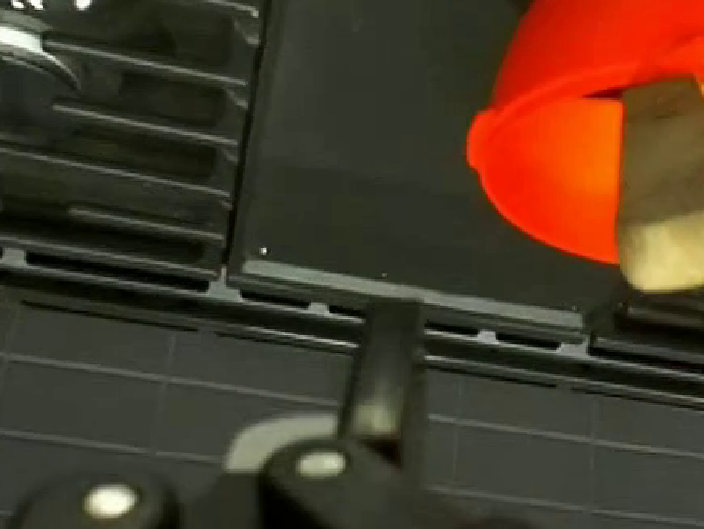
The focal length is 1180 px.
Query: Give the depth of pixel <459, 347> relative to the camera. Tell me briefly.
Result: Maybe 793 mm.
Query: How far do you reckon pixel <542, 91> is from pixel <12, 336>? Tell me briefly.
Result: Best guess: 517 mm.
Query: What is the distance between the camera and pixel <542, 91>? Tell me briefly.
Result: 349 mm or so.
